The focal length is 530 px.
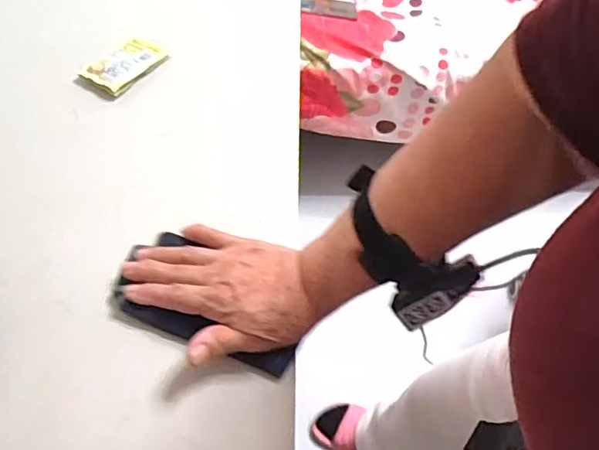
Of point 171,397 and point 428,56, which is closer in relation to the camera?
point 171,397

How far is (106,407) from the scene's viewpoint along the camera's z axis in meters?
0.392

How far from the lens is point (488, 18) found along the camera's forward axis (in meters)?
1.211

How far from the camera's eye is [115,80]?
0.566 meters

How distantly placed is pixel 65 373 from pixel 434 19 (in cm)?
108.6

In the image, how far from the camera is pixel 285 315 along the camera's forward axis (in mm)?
396

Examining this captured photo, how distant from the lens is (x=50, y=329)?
0.421 m

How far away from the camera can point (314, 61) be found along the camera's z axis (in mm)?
1120

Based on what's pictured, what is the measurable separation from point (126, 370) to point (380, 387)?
2.768ft

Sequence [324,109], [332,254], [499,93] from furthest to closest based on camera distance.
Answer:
[324,109]
[332,254]
[499,93]

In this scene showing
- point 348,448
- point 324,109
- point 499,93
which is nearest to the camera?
point 499,93

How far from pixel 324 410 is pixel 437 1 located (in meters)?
0.953

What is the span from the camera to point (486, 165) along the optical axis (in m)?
0.309

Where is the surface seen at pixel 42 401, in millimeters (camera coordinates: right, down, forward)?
(-186, 128, 387)

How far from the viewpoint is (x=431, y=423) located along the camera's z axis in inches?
26.71

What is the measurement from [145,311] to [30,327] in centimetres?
8.9

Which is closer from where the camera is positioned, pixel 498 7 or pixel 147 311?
pixel 147 311

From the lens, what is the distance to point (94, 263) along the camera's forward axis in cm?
46.1

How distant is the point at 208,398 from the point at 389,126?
3.100 ft

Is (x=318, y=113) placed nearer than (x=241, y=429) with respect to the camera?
No

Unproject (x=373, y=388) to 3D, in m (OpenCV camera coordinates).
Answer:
(0.160, 0.354, 1.156)

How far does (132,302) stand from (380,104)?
0.890 meters

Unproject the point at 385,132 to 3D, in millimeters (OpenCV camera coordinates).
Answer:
(201, -216, 1246)
